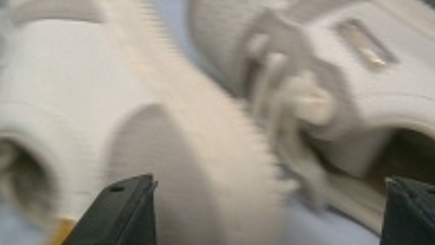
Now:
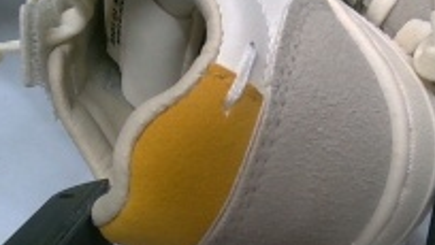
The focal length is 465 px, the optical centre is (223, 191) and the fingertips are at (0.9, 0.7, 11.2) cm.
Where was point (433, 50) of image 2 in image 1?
[305, 99]
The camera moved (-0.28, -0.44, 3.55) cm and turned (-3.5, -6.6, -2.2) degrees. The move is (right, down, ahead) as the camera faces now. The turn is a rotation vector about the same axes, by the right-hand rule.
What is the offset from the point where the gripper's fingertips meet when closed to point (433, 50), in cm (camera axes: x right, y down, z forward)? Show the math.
In image 1: (305, 99)
Lens distortion: small
Without the rotation = (305, 99) rotated by (3.5, 6.6, 2.2) degrees = (367, 70)
Shift in x = 367 - 433 = -66 px
Pixels from centre = 367 - 223 = 144 px
Depth = (focal length * move right - pixels from centre * move ahead) / shift = (465 * (-0.28) - 144 * 3.55) / (-66) = (-130.2 - 511.2) / (-66) = -641.4 / (-66) = 9.7 cm
Right of the camera = (x - centre x) * depth / focal length = (433 - 223) * 9.7 / 465 = 4.4 cm
Down from the camera = (y - centre y) * depth / focal length = (50 - 191) * 9.7 / 465 = -2.9 cm
Offset = (right, down, depth) - fingertips = (4.4, -2.9, 9.7) - (0.9, 0.7, 11.2) = (3.5, -3.6, -1.5) cm
Between the fingers? no
